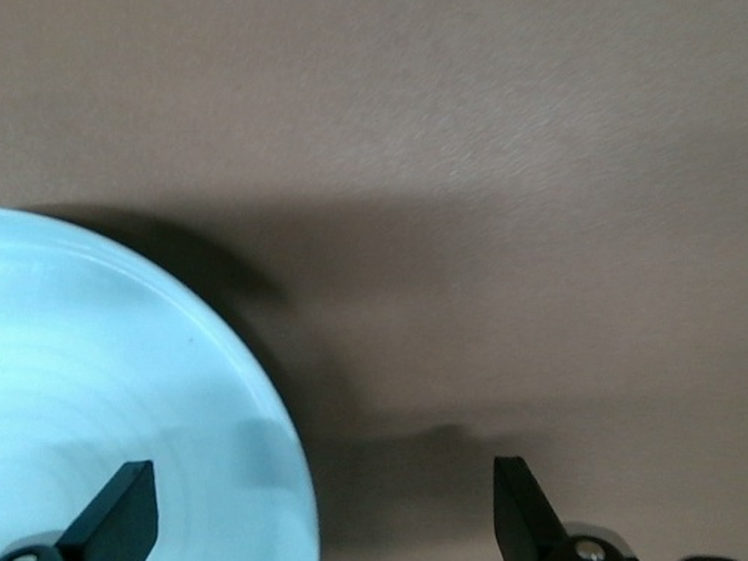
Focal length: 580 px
* **remaining gripper advance to the plate at <48, 391> (centimeters):** 0.5
* **the plate at <48, 391> lateral offset from the gripper axis (centimeters):** 8.1 to the left
* **gripper line to the plate at <48, 391>, vertical (wrist cam) (centimeters):** 2.1 up
